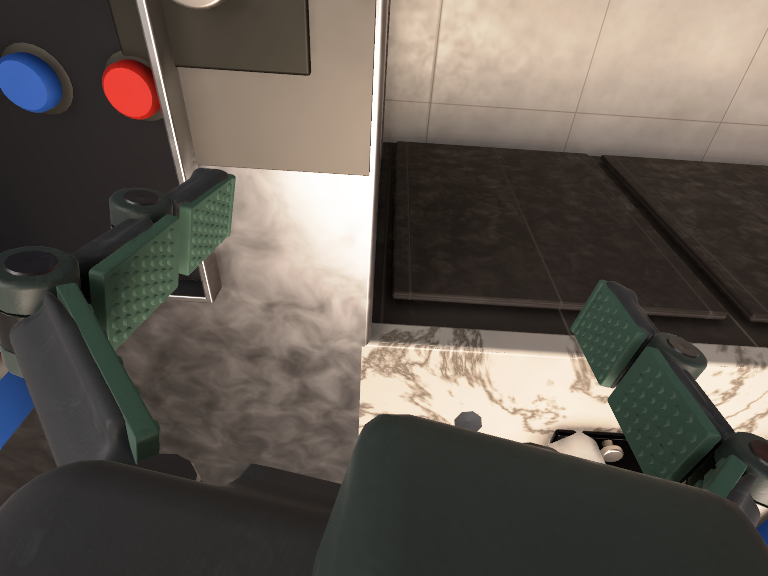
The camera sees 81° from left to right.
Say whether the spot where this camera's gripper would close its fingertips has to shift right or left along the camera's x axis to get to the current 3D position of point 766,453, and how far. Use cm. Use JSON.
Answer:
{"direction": "right", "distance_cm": 7.7}

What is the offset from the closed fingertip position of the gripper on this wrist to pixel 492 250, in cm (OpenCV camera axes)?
(19.6, -5.9, 69.0)

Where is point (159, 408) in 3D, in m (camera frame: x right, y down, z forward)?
(-0.383, 0.206, 0.771)

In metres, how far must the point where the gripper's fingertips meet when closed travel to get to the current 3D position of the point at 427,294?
0.577

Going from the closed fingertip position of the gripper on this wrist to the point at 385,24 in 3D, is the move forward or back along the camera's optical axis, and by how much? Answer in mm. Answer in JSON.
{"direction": "forward", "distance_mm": 247}

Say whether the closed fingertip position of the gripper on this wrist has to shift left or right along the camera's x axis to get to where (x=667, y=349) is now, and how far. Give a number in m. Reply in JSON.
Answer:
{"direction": "right", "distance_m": 0.074}

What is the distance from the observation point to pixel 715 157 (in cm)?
136.6

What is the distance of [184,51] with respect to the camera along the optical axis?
1.391ft

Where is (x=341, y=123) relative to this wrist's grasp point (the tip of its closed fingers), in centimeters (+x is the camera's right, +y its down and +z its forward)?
(-5.5, -15.7, 29.4)

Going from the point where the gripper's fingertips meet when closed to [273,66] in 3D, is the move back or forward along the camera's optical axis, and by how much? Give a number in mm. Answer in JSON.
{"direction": "forward", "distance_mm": 258}

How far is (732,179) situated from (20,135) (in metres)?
1.524

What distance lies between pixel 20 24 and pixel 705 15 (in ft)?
4.709

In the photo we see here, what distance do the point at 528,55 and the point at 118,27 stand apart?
3.579 ft

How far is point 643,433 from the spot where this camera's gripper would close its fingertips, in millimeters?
93

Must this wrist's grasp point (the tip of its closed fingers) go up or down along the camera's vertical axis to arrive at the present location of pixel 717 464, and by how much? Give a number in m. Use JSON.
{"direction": "down", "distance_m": 0.052}

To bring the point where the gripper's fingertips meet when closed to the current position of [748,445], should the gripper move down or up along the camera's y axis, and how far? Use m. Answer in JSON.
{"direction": "down", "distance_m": 0.049}

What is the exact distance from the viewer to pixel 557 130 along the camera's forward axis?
1.332 metres

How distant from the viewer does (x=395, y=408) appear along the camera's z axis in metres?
0.751

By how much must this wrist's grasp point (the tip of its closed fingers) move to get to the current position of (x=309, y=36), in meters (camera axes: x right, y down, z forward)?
(-0.080, -0.219, 0.244)

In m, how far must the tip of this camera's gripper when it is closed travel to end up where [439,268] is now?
0.639
